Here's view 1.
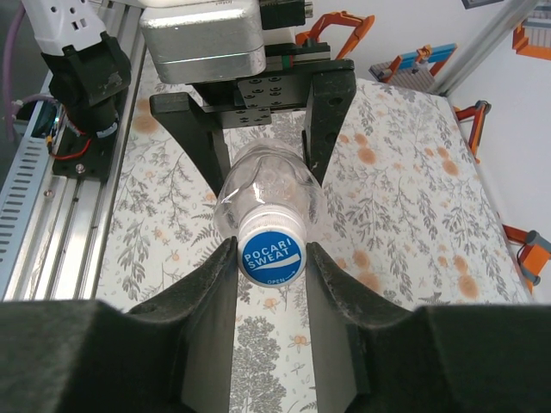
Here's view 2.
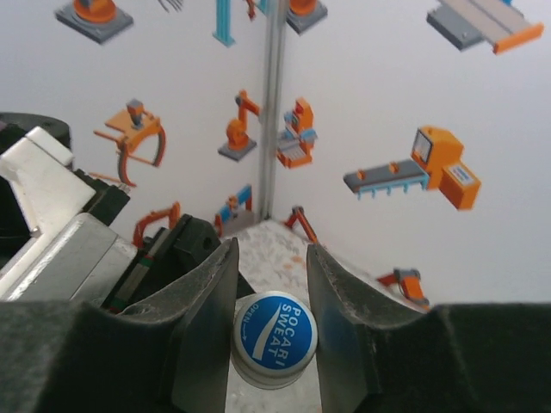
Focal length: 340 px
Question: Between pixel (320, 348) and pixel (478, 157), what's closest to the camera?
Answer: Pixel (320, 348)

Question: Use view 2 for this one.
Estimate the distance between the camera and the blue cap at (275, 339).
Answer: 11.0 cm

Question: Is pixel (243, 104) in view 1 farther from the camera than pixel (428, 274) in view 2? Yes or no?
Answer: No

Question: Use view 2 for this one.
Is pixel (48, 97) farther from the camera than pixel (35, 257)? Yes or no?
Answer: Yes

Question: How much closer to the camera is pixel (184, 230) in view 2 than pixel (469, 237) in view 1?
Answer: 45.7 cm

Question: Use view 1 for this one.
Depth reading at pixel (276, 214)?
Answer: 14.5 cm

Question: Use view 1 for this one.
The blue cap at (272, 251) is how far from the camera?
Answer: 13.7 cm

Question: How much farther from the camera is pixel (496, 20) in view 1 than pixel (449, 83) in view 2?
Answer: 14.3 cm

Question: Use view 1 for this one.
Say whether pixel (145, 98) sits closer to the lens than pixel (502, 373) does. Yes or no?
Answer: No

